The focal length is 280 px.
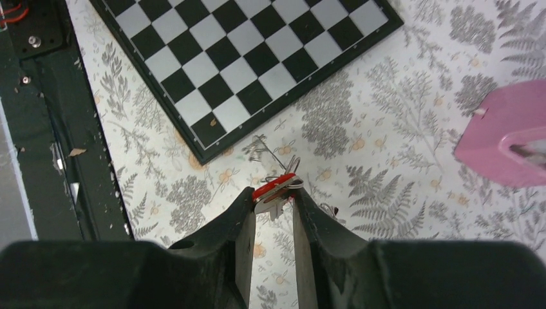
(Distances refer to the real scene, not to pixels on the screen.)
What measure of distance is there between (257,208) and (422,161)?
1.013ft

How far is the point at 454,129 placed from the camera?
0.36m

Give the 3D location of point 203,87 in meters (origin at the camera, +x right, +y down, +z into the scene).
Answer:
(-0.093, -0.089, 0.356)

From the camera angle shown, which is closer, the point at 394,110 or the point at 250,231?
the point at 250,231

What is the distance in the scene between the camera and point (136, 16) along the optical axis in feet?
1.20

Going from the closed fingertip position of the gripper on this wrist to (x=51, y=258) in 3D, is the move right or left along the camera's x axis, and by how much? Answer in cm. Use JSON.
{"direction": "left", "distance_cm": 2.6}

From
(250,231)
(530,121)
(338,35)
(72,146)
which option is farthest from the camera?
(72,146)

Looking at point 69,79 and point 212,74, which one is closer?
point 212,74

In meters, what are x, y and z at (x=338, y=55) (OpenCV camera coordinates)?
(0.079, -0.130, 0.352)

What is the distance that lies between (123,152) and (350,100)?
0.31 meters

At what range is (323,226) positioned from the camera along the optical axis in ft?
0.29

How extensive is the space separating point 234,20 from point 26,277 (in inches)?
14.94

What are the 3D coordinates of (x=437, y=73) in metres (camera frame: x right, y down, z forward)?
(0.215, -0.112, 0.367)

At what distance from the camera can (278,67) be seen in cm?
35.4

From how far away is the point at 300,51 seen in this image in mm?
354

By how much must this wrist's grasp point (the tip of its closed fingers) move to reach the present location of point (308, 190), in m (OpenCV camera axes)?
(0.044, 0.025, 0.216)

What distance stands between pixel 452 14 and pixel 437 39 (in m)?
0.04

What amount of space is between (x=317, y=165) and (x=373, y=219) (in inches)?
3.96

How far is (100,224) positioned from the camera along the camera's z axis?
37.1cm

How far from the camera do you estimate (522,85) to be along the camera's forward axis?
316 millimetres

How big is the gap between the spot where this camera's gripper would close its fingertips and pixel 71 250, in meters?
0.12

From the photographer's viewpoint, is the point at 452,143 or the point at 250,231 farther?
the point at 452,143

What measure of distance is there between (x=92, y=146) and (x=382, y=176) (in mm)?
393

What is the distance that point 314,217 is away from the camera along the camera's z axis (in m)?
0.10

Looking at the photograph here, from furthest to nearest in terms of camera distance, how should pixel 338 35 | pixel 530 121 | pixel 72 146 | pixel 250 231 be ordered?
pixel 72 146, pixel 338 35, pixel 530 121, pixel 250 231

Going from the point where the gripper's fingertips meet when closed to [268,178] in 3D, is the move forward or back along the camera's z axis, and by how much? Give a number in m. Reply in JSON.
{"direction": "forward", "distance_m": 0.218}

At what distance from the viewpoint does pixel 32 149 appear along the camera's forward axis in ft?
1.24
